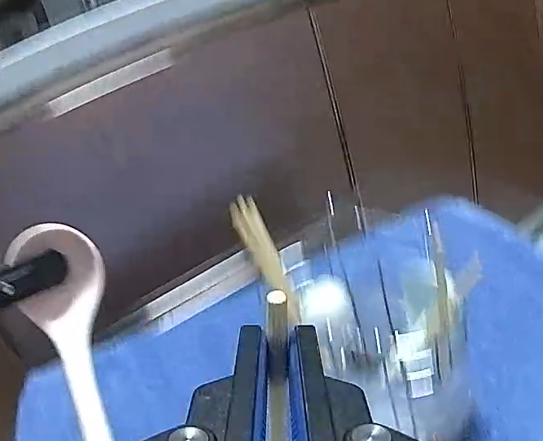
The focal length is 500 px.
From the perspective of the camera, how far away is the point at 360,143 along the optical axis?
784 mm

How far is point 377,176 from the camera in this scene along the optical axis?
2.709 ft

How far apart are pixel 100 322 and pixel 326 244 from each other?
375 millimetres

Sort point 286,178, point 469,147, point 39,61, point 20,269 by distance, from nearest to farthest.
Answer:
point 20,269
point 39,61
point 286,178
point 469,147

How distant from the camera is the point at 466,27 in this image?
82.4cm

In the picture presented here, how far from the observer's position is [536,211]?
115.2 centimetres

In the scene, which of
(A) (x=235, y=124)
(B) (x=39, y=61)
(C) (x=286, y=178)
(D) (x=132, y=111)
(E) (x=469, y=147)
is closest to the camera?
(B) (x=39, y=61)

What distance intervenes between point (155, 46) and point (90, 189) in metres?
0.194

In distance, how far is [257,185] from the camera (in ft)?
2.338

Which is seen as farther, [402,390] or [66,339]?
[402,390]

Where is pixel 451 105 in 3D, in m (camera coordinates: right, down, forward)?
(0.332, -0.212, 0.864)

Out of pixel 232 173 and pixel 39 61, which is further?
pixel 232 173

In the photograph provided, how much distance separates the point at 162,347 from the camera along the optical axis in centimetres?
53.8

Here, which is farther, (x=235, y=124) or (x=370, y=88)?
(x=370, y=88)

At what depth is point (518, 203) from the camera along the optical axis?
1092 millimetres

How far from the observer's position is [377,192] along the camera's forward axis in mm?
837

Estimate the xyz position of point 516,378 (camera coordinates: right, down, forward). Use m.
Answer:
(0.207, 0.135, 0.373)

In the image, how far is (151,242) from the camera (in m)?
0.658

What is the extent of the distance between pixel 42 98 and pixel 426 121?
0.629 m

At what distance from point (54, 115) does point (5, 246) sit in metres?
0.173

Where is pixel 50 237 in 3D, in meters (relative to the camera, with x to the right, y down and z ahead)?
(-0.115, 0.009, 0.244)

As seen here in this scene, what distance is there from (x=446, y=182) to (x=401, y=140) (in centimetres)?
16.2

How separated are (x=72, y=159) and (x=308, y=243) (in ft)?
1.277
